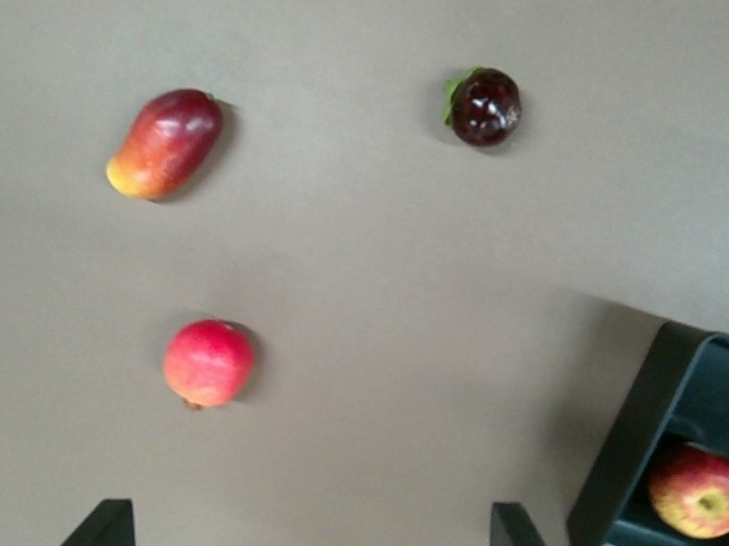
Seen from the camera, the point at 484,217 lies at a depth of 21.5 in.
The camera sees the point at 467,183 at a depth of 21.5 in.
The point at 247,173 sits 22.4 in from the camera.
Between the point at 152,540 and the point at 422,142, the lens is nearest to the point at 422,142.
